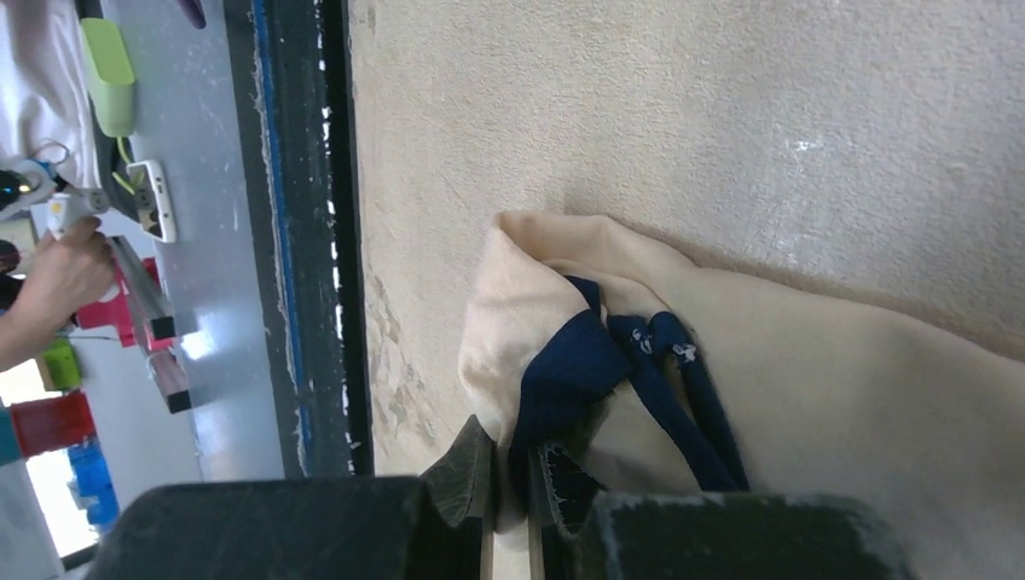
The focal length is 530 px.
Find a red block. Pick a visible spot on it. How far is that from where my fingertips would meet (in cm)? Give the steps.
Where the fingertips would meet: pixel (513, 426), depth ≈ 14.6 cm
Red block: pixel (51, 422), depth ≈ 208.9 cm
Forward = object depth − fingertip depth = 208.9 − 14.6 = 194.3 cm
Right of the fingertips ≈ -189.5 cm
Down from the fingertips ≈ 47.1 cm
Straight-line distance = √(forward² + right² + down²) = √(194.3² + (-189.5)² + 47.1²) = 275.5 cm
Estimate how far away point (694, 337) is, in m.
0.10
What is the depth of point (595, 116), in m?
0.12
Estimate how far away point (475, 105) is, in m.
0.15
